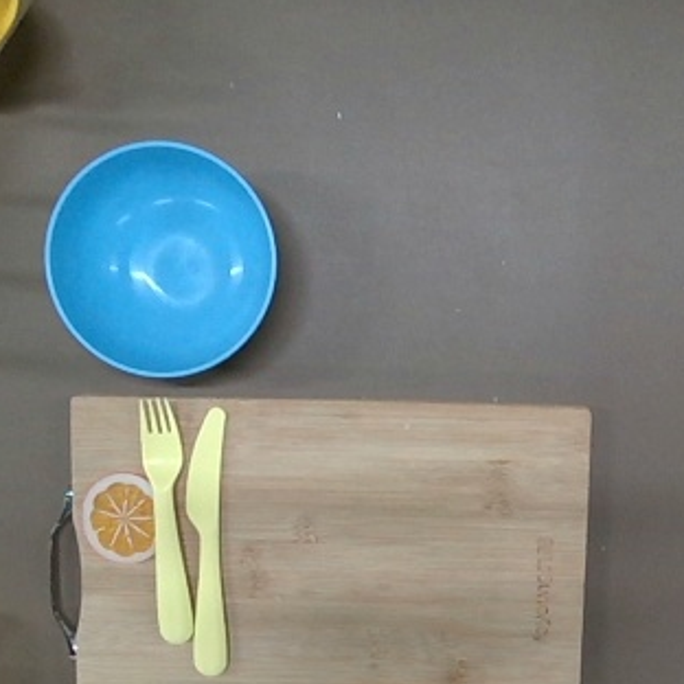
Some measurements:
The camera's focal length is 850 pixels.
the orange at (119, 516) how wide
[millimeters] approx. 45 millimeters
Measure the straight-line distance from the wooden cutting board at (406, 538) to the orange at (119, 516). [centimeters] approx. 18.4 centimeters
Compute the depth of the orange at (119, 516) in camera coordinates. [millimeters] approx. 543 millimeters
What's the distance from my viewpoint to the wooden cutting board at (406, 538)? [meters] approx. 0.545 meters
